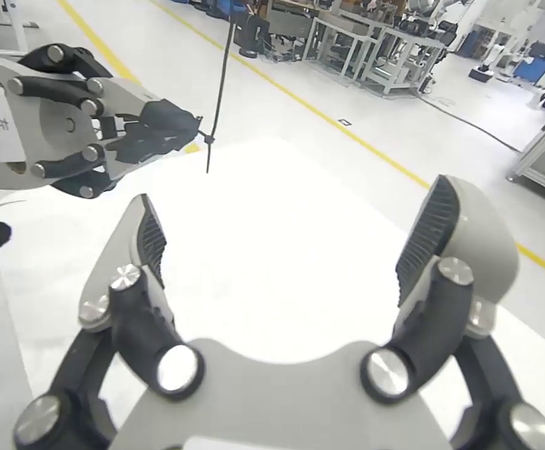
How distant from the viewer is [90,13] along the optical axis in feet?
9.279

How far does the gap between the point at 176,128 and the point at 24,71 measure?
0.079m

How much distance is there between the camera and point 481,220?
7.5 cm

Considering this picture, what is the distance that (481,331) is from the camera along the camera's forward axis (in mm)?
72

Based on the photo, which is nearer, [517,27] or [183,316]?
[183,316]

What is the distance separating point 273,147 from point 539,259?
2108 millimetres

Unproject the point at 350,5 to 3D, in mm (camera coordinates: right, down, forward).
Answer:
(1127, -3177, 3407)

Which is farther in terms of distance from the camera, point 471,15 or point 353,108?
point 471,15

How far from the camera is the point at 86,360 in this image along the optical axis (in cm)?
7.9

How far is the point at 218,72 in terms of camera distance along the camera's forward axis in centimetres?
265.1

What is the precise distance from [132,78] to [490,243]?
2662 millimetres

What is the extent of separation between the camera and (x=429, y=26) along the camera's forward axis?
315.6 cm

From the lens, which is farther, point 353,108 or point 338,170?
point 353,108

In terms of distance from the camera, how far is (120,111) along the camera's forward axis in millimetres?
143

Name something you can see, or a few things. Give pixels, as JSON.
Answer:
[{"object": "upright zip tie", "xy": [223, 75]}]

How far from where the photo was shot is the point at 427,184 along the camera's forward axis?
2126mm

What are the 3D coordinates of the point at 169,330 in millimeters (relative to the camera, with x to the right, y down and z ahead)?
(-26, 26, 78)

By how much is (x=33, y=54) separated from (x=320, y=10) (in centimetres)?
430.4
